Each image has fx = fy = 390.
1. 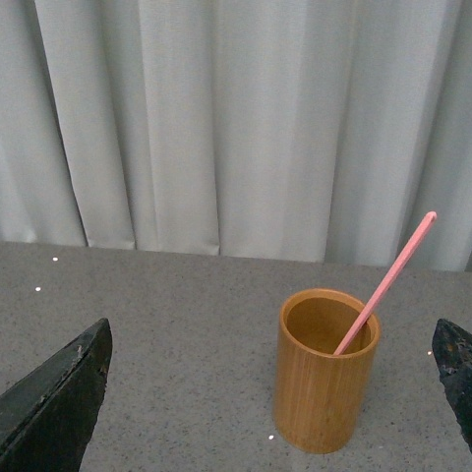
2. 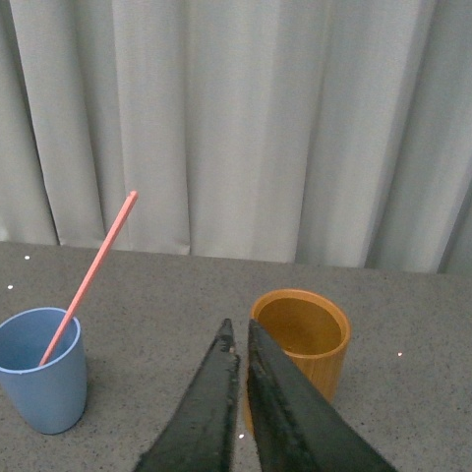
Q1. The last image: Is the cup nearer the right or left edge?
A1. Left.

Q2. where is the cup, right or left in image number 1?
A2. Right.

